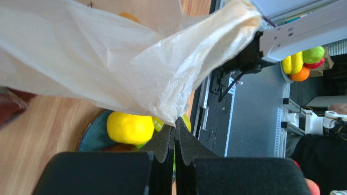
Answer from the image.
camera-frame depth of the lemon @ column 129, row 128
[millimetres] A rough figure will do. 255
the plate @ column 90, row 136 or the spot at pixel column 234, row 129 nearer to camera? plate @ column 90, row 136
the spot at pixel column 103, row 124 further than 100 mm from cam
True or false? True
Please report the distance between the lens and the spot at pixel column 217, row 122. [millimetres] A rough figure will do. 494
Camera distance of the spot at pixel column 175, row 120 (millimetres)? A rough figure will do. 129
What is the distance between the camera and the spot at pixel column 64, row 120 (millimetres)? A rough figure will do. 268
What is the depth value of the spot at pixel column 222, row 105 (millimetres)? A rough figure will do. 510
